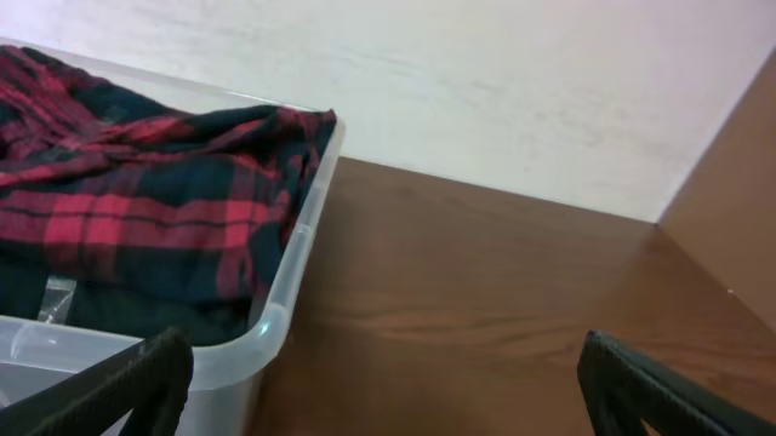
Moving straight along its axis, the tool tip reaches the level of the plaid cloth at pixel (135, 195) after 11.6 centimeters.
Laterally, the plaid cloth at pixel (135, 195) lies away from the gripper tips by 13.0 centimeters to the left.
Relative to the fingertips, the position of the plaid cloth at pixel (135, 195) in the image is higher.
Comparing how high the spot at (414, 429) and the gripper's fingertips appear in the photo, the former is lower.
